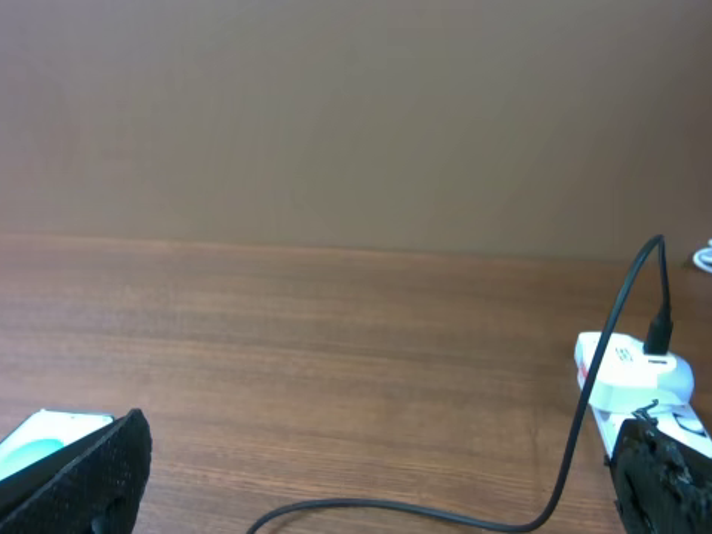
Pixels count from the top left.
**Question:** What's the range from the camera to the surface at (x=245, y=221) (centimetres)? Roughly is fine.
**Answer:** roughly 66 cm

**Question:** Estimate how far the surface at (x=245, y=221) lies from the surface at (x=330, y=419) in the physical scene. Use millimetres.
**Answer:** roughly 370 mm

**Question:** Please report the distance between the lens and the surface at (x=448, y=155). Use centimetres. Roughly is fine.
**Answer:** roughly 58 cm

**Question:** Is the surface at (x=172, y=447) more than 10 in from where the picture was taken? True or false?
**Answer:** true

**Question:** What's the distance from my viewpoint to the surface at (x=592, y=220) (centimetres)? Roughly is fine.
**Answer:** roughly 58 cm

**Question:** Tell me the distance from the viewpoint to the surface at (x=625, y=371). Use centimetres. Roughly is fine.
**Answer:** roughly 32 cm

